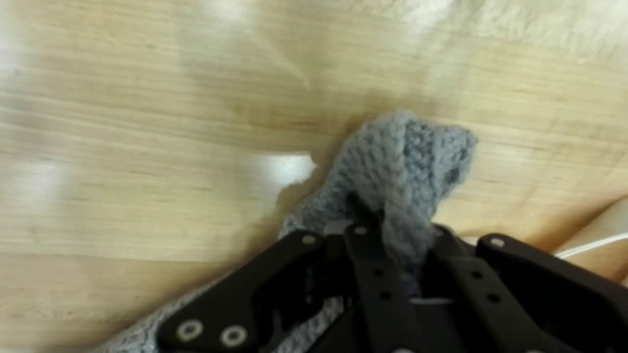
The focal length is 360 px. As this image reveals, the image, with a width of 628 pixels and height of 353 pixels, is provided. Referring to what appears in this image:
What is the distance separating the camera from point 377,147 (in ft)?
0.436

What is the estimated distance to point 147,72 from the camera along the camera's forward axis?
130mm

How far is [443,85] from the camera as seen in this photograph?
0.145 metres

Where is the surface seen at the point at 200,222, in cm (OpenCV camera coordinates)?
(-5.4, 2.2, 17.2)

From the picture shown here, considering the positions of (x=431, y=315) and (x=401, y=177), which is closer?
(x=431, y=315)

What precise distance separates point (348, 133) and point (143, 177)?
0.090 metres

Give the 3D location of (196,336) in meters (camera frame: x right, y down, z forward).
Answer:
(-0.026, 0.035, 0.079)

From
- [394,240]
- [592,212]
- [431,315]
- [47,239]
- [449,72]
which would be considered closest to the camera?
[431,315]

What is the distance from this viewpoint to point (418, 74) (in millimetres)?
141

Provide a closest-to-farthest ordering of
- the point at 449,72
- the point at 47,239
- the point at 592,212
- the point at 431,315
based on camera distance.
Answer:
the point at 431,315
the point at 449,72
the point at 47,239
the point at 592,212

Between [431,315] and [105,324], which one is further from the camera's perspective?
[105,324]

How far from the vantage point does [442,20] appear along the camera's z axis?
131mm

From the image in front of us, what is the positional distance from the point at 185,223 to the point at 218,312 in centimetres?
9.4

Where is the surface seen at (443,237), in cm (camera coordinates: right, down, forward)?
(4.5, 2.1, 12.4)

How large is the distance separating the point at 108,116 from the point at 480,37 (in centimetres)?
14.5

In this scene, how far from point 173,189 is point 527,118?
159 mm

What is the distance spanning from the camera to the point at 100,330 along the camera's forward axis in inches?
8.30

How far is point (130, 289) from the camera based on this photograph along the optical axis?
0.194 metres

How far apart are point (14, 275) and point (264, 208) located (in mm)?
131

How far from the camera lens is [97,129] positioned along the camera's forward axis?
14.1 cm

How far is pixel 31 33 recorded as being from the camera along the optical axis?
120mm

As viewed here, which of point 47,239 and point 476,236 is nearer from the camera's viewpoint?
point 47,239

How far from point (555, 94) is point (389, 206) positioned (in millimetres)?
93
